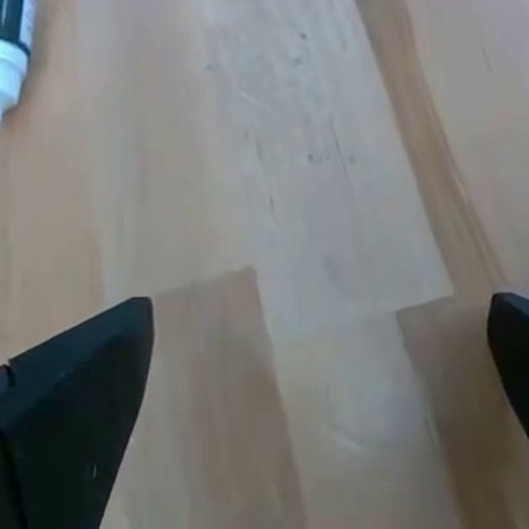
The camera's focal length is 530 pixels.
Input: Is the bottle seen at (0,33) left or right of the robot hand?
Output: For the bottle seen at (0,33), it's left.
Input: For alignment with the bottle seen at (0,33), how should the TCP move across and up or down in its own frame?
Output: The gripper should go 10.0 cm to the left and 5.7 cm up.
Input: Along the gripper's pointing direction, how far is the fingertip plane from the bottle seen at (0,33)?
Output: 8.1 cm in the pointing direction.
